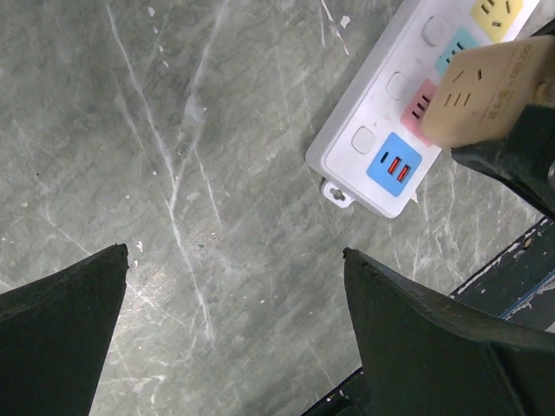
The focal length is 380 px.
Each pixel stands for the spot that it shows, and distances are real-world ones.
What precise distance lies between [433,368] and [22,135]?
23.1 centimetres

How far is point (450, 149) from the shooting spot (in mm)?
230

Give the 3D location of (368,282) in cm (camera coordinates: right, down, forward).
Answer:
(2.8, 2.4, 12.1)

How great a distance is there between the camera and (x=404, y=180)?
26.9cm

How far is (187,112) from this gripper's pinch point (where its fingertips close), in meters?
0.12

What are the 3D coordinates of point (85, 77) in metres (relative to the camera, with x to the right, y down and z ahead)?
(-0.112, -0.076, 0.210)

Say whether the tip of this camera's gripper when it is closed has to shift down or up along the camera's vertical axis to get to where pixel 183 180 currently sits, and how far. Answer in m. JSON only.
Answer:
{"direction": "up", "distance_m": 0.036}

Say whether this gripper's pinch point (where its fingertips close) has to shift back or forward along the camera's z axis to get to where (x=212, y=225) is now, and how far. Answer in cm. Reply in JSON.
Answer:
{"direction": "forward", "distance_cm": 11.0}

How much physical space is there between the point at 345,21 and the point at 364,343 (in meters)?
0.22

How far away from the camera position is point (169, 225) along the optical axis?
0.25 meters

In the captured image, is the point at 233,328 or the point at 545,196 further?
the point at 233,328

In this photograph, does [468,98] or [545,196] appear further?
[468,98]

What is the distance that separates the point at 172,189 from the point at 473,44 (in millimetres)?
226

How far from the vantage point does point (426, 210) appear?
1.058 ft

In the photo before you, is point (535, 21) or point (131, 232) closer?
point (131, 232)

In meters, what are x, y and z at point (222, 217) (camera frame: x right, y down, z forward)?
(-0.039, 0.006, 0.260)

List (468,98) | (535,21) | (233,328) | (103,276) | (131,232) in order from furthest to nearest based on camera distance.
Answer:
1. (535,21)
2. (233,328)
3. (131,232)
4. (468,98)
5. (103,276)

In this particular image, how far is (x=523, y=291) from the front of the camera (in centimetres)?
38.7

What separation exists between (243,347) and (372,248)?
0.430ft

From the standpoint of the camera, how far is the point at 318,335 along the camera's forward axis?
0.31m

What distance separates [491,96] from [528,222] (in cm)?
22.7

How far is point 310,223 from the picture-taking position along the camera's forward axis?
0.937ft

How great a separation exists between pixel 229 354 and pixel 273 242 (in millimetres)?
96

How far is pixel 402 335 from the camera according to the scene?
95mm

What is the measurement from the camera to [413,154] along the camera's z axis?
267 millimetres

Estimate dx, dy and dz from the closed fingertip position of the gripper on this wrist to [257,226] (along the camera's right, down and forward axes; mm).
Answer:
(3, -5, 123)

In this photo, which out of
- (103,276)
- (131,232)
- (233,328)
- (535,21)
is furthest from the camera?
(535,21)
